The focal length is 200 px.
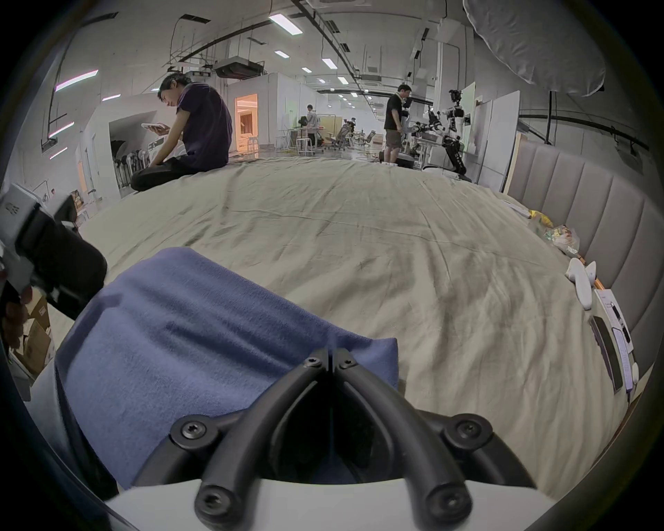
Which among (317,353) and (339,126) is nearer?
(317,353)

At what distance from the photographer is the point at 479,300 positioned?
0.569 feet

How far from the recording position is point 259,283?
178 mm

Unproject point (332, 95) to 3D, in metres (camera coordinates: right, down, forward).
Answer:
(0.018, -5.663, 4.924)

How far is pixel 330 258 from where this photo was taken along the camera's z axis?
0.216 m

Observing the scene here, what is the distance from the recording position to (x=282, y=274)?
0.621ft

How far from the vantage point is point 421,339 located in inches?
5.42

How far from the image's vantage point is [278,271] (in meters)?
0.192

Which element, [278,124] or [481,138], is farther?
[278,124]

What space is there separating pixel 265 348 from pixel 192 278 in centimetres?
9.8

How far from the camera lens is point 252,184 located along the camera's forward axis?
0.453 m

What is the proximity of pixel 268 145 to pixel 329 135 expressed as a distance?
2197 millimetres

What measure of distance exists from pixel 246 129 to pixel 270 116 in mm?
1110

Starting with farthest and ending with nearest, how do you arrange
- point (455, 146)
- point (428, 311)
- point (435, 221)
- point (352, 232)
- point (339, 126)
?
point (339, 126)
point (455, 146)
point (435, 221)
point (352, 232)
point (428, 311)

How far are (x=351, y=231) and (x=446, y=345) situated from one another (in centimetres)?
18.7

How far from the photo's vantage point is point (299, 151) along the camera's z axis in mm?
4694

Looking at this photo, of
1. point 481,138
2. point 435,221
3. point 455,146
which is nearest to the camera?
point 435,221

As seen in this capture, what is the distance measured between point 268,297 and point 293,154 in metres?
5.574

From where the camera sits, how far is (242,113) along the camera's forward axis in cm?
530.4

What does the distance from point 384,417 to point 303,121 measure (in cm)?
655.8

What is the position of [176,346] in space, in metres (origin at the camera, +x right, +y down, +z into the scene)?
(-0.117, 0.061, 0.109)

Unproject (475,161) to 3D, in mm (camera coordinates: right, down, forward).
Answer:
(2549, -1864, 2562)

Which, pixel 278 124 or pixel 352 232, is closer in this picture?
pixel 352 232
